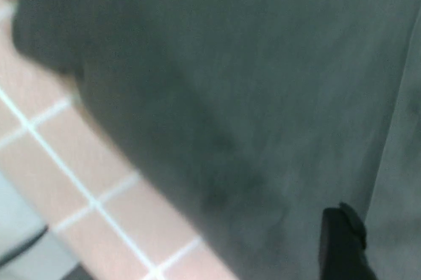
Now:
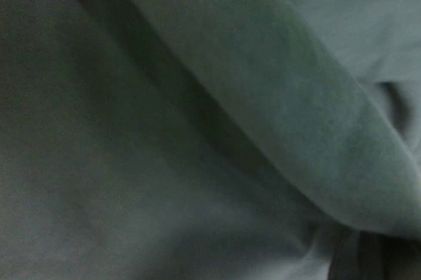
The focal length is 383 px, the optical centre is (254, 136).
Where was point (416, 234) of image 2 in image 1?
on the gripper
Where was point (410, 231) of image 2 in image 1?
on the gripper
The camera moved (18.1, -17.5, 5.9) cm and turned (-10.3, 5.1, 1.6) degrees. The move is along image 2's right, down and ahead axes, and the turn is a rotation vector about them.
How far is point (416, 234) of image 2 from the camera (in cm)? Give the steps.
Match in image 1: it moves with the camera, so can't triangulate
Depth ≈ 9.6 cm
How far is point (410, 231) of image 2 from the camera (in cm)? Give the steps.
Match in image 1: it moves with the camera, so can't triangulate
Depth ≈ 9.3 cm
